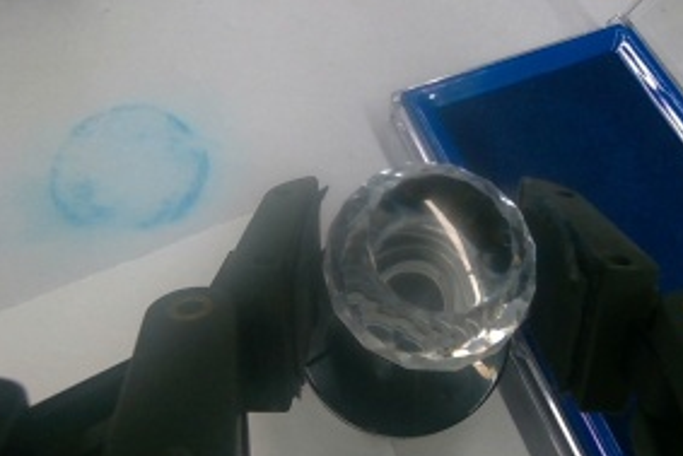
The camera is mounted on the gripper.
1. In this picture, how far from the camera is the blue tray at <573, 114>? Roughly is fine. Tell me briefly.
From the lens, the blue tray at <573, 114> is about 16 cm away.
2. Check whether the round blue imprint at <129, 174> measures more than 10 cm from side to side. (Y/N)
N
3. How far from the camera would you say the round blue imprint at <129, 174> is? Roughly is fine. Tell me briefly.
Looking through the camera, the round blue imprint at <129, 174> is about 16 cm away.
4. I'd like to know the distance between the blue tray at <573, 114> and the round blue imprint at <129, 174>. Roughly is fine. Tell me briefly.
The blue tray at <573, 114> and the round blue imprint at <129, 174> are 14 cm apart.
